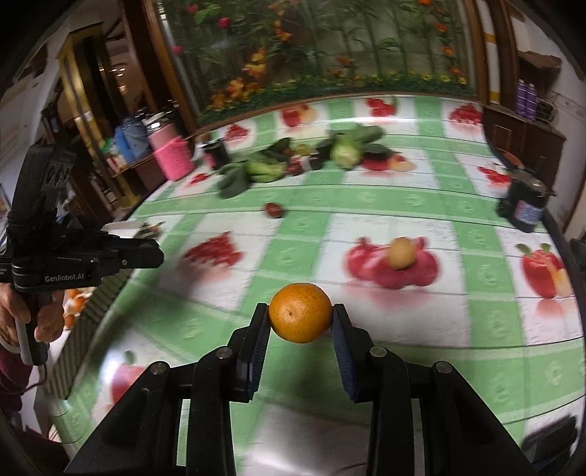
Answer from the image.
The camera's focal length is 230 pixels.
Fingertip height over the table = 41 millimeters
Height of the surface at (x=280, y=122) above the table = 43 millimeters
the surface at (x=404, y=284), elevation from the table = 0 millimeters
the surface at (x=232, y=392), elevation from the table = 86 millimeters
